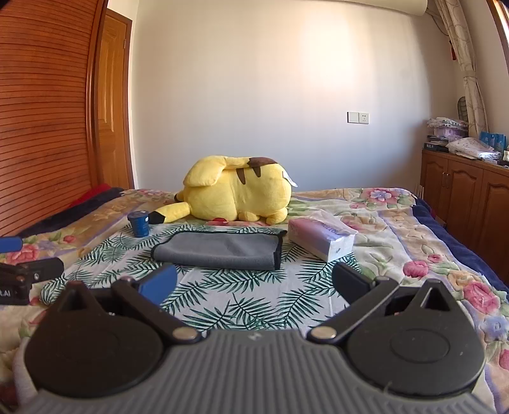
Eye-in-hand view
When the blue cup at <138, 219> is moved to the yellow plush toy at <230, 189>, does it go right or left in the photo?
right

Across the image, toward the tissue box at <320, 231>, which way does the yellow plush toy at <230, 189> need to go? Left or right?
right

Does the tissue box at <320, 231> stay within the width that fits between gripper fingers opened to 6 centimeters? Write 1 for yes and 0 for no.
0

In comparison with the tissue box at <320, 231>, is the grey towel at <202, 249> positioned left or right in the photo?
left

If the robot picked up the yellow plush toy at <230, 189> and carried it to the tissue box at <320, 231>, would that object end up farther from the camera or closer to it than where it started?
closer

